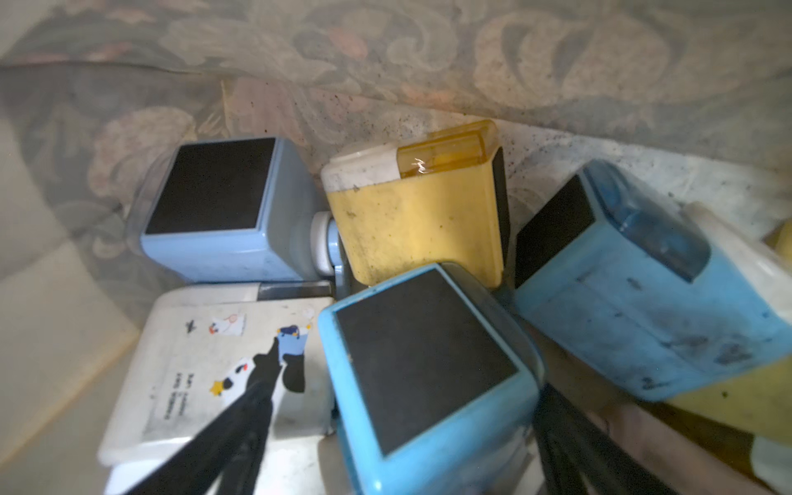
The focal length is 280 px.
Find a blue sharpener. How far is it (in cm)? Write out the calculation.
Location: (460, 406)
Edge pixels: (336, 399), (541, 360)
Size in pixels = √((541 - 336)² + (399 - 360)²) = 209 px
True size ≈ 5.6 cm
Depth = focal length · true size / size in pixels = 280 · 5.6 / 209 = 7.5 cm
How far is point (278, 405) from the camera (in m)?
0.09
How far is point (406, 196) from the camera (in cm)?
10.3
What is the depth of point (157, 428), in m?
0.09
